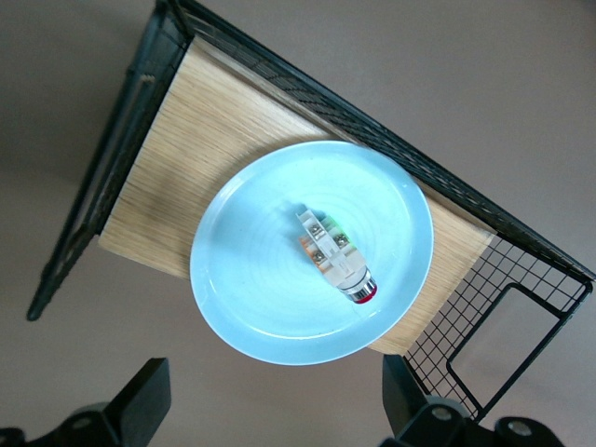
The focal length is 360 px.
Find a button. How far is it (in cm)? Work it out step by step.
Position in the image: (335, 258)
Edges: (302, 212), (369, 299)
Apparent size = √((369 − 302)² + (299 − 212)²) = 110 px
Real size ≈ 8.2 cm
Depth = focal length × real size ÷ apparent size = 360 × 8.2 ÷ 110 = 26.8 cm
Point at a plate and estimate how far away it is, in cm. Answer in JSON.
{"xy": [244, 280], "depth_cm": 27.7}
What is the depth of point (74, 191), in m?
0.38
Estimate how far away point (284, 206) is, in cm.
26.3
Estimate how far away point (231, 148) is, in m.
0.24
